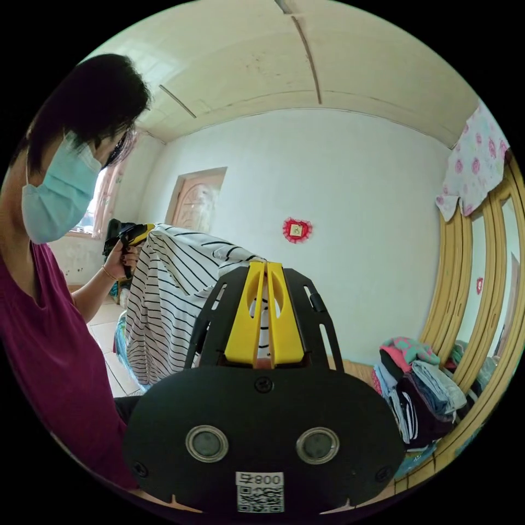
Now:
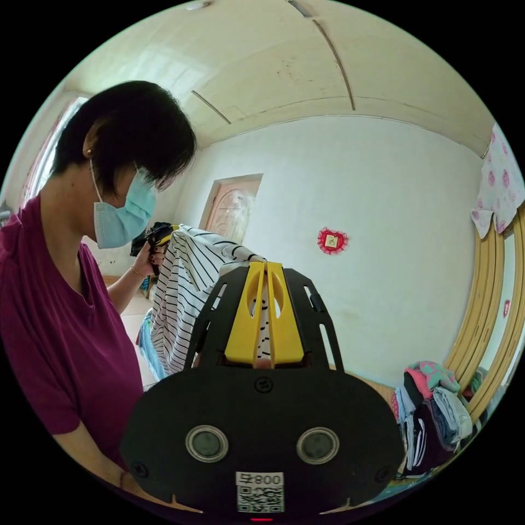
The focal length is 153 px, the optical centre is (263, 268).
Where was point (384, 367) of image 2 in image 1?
[359, 347]
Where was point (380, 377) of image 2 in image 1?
[356, 356]
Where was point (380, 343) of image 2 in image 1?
[352, 325]
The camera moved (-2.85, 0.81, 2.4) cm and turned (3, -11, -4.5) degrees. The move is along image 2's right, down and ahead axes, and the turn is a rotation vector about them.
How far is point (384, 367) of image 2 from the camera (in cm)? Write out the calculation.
In image 1: (359, 347)
Lens distortion: too large to triangulate
Depth ≈ 137.1 cm
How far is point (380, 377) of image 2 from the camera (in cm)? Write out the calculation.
In image 1: (356, 356)
Lens distortion: too large to triangulate
Depth ≈ 135.8 cm
